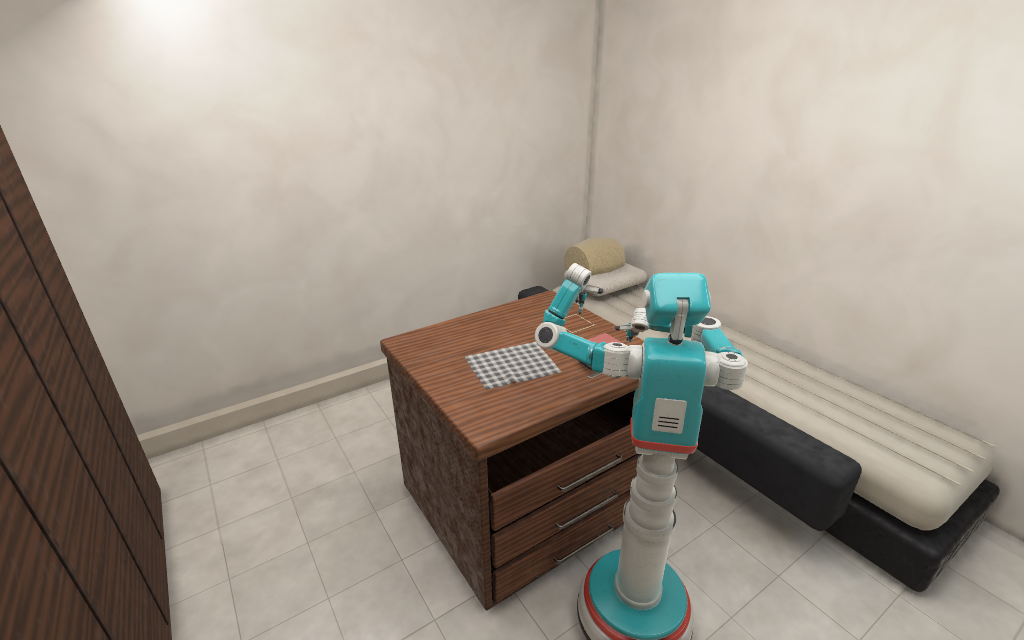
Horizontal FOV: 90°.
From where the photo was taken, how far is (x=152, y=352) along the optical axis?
259.0 cm

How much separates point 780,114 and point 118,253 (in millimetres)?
3219

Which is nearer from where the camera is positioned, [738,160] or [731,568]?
[731,568]

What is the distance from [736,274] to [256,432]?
9.317 feet

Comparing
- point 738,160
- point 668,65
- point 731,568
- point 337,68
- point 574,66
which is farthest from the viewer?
point 574,66

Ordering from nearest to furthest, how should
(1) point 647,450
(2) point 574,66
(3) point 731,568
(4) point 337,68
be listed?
(1) point 647,450, (3) point 731,568, (4) point 337,68, (2) point 574,66

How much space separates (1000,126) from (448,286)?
2761 millimetres

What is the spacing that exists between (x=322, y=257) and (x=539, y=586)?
6.679ft

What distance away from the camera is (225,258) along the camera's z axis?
261.3 cm

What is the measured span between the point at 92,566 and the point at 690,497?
2.18 m

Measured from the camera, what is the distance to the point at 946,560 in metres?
1.93

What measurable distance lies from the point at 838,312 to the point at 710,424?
3.064ft

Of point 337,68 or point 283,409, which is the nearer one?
point 337,68

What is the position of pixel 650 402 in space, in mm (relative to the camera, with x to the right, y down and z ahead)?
(372, 221, 1370)

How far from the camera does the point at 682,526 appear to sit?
222.3 cm

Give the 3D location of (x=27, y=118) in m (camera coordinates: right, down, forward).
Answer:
(-1.920, -0.798, 2.023)

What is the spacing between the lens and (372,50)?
2.62 metres

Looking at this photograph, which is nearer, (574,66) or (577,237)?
(574,66)

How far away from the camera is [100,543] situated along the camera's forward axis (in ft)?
4.53

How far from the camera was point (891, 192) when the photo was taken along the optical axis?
2.21m

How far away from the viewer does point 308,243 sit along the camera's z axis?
2816mm

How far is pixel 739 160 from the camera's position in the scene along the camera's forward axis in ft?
9.03

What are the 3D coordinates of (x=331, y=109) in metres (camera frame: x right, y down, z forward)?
(-0.928, -1.082, 2.624)
